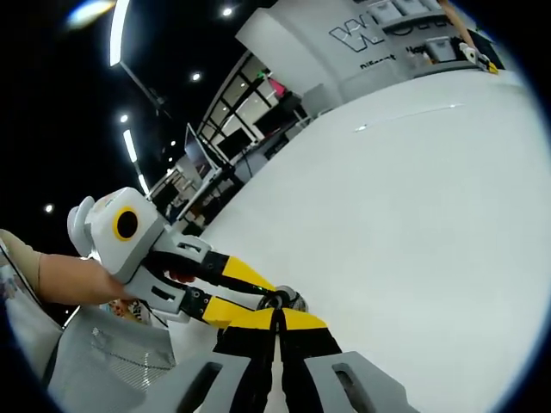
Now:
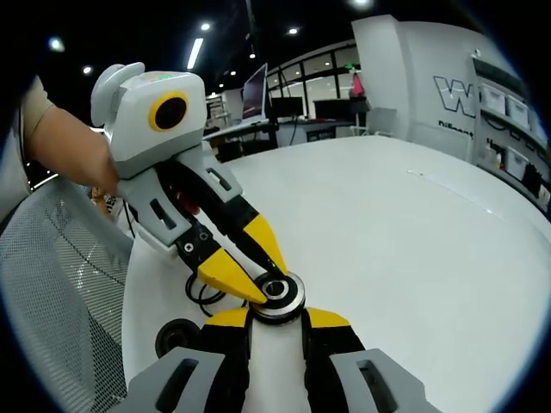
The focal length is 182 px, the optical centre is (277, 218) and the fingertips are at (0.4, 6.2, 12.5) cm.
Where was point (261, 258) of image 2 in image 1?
[250, 288]
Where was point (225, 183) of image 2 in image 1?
[196, 247]
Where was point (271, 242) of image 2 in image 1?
[248, 272]
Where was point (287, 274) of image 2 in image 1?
[276, 290]
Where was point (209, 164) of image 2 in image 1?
[178, 240]
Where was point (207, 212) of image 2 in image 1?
[198, 276]
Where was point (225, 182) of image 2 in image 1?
[195, 247]
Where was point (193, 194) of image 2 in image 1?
[182, 269]
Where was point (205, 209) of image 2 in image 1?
[196, 275]
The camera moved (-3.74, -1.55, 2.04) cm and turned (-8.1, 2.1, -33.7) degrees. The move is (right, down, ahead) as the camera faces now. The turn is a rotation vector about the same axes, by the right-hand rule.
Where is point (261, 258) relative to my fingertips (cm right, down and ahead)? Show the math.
In image 1: (250, 288)
Lens distortion: small
With the camera's turn undone = (250, 288) rotated by (8.1, -2.1, 33.7) degrees = (218, 234)
Parallax in x = 218 - 261 = -43 px
Pixels from centre = 218 - 277 = -59 px
Depth = (focal length * move right - pixels from centre * move ahead) / parallax = (182 * (-3.74) - (-59) * 2.04) / (-43) = (-680.68 - (-120.36)) / (-43) = -560.32 / (-43) = 13.0 cm
Right of the camera = (x - centre x) * depth / focal length = (261 - 277) * 13.0 / 182 = -1.1 cm
Down from the camera = (y - centre y) * depth / focal length = (258 - 218) * 13.0 / 182 = 2.9 cm
From the fingertips = (right, down, depth) - fingertips = (-1.1, 2.9, 13.0) - (0.4, 6.2, 12.5) = (-1.5, -3.3, 0.5) cm
Between the fingers? no
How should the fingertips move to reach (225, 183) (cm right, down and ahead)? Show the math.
In image 1: (196, 247)
Lens distortion: too large to triangulate
Estimated depth ≈ 13.4 cm
Right of the camera ≈ -4.0 cm
Down from the camera ≈ -2.7 cm
From the fingertips = (right, down, depth) - fingertips = (-4.0, -2.7, 13.4) - (0.4, 6.2, 12.5) = (-4.4, -8.9, 0.9) cm
Between the fingers? no
